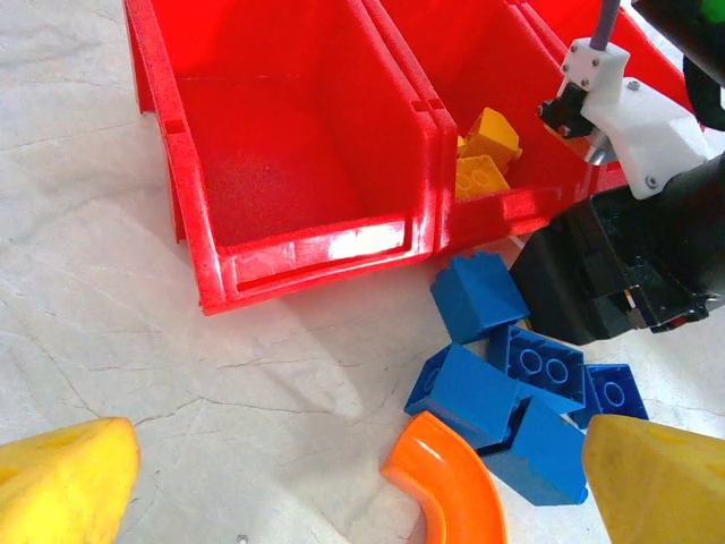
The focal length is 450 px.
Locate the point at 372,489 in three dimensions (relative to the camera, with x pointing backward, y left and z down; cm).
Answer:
(-20.1, -0.7, 9.8)

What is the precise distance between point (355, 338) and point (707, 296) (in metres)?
0.159

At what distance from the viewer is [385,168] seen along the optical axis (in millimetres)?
241

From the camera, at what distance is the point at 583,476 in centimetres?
20.0

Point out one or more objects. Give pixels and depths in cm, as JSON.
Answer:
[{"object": "containers", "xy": [307, 243], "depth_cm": 20.0}, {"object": "desk", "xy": [171, 363], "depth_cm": 20.1}]

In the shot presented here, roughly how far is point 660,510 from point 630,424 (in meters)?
0.015

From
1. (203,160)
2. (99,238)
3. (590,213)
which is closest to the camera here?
(590,213)

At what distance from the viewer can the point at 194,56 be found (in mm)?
270

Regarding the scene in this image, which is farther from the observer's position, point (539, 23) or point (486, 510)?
point (539, 23)

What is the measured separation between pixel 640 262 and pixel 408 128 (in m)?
0.118

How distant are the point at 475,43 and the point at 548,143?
0.318 ft

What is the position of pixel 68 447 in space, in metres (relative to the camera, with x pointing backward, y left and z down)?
(-0.076, 0.049, 0.030)

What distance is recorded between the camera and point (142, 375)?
195mm

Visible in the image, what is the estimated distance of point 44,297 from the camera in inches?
7.77

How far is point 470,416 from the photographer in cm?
19.9

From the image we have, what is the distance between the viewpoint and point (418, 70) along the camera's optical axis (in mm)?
226

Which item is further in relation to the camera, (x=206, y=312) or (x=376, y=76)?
(x=376, y=76)

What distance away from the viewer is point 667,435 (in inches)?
3.11
